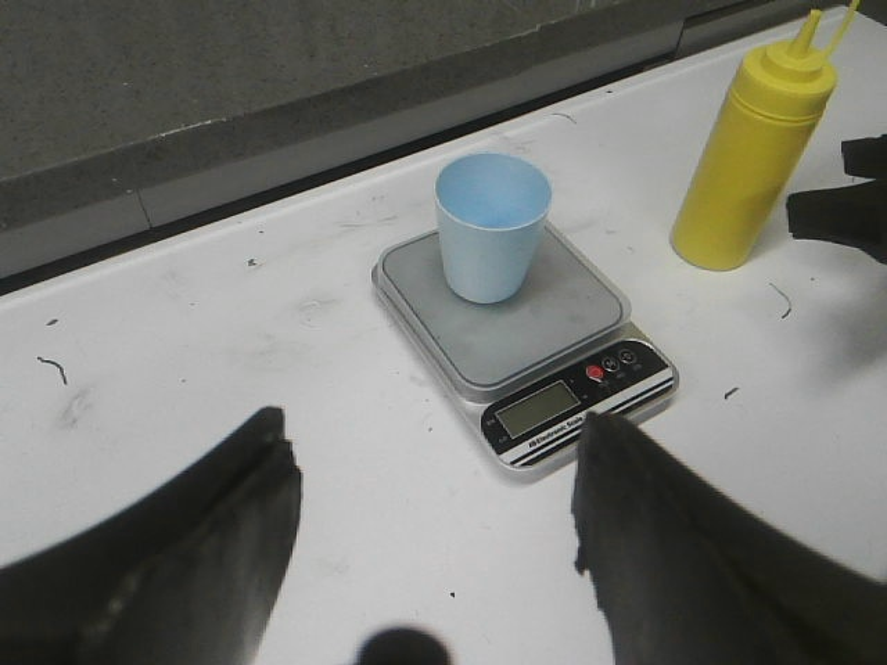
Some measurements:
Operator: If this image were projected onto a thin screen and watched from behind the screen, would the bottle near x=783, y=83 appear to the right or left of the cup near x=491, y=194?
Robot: left
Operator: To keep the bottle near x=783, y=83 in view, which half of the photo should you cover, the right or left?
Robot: left
